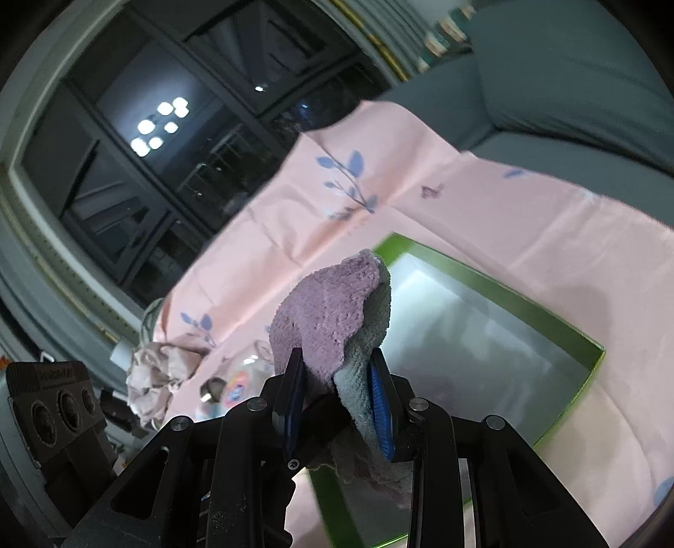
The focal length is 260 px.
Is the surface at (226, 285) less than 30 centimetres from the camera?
Nope
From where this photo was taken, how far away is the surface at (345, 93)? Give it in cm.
105.0 centimetres
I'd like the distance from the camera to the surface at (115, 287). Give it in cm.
117.6 centimetres
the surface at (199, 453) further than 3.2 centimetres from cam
Yep
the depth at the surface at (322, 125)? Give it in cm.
111.2 centimetres
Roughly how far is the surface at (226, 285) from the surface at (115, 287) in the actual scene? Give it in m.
1.178 metres
